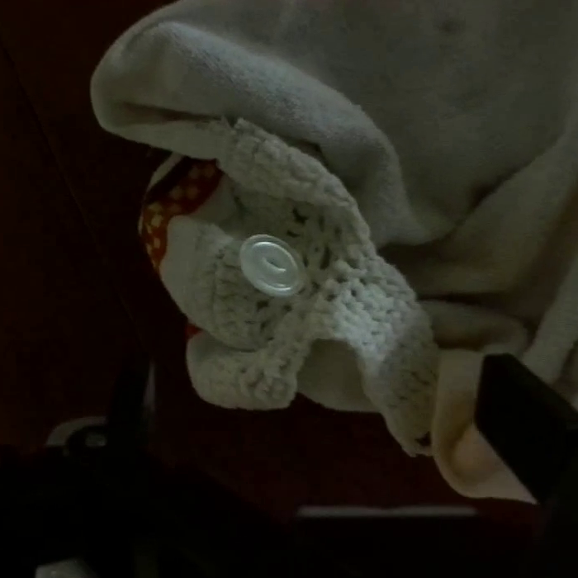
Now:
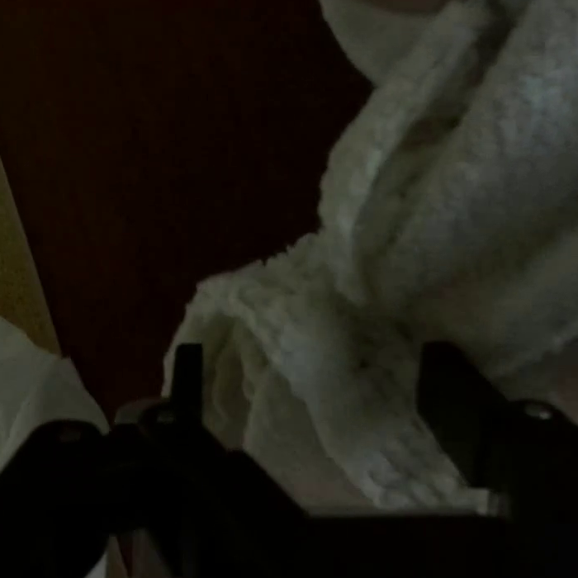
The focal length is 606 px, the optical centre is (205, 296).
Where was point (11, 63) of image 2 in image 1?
out of view
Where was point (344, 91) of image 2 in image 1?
[86, 277]
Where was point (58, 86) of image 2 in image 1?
out of view
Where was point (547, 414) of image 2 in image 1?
on the gripper
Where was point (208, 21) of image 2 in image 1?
[9, 242]
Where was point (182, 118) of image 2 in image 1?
[2, 292]
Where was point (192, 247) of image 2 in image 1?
[19, 364]
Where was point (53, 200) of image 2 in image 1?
out of view
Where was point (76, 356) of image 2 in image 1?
out of view
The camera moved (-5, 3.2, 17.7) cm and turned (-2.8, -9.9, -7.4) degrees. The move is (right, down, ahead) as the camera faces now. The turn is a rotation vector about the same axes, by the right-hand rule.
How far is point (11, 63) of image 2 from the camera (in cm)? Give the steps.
In image 1: out of view, so can't triangulate
Depth ~ 25.3 cm
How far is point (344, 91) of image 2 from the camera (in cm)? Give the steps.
In image 1: (86, 277)
Lens distortion: small
Corrected for the turn = (86, 277) rotated by (2.8, 9.9, 7.4) degrees = (197, 240)
Parallax in y = 240 - 91 = 149 px
Pixels from centre = 240 - 296 = -56 px
Depth = (focal length * move down - pixels from centre * move ahead) / parallax = (606 * 3.2 - (-56) * 17.7) / 149 = (1939.2 - (-991.2)) / 149 = 2930.4 / 149 = 19.7 cm
